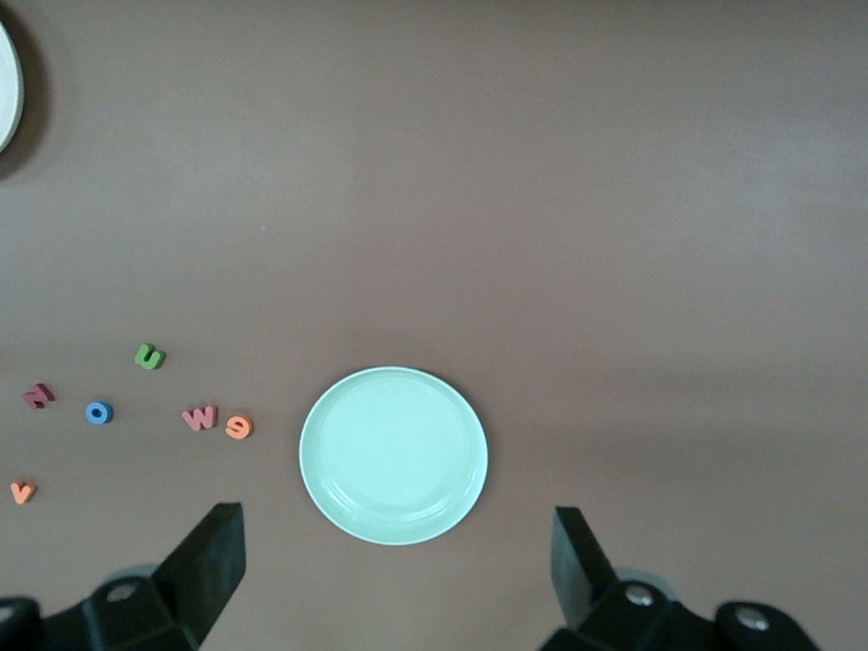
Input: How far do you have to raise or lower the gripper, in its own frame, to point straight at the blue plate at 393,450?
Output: Down 12.0 cm.
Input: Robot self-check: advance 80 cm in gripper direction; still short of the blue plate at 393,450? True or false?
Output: False.
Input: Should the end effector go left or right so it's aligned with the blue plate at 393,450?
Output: Left.
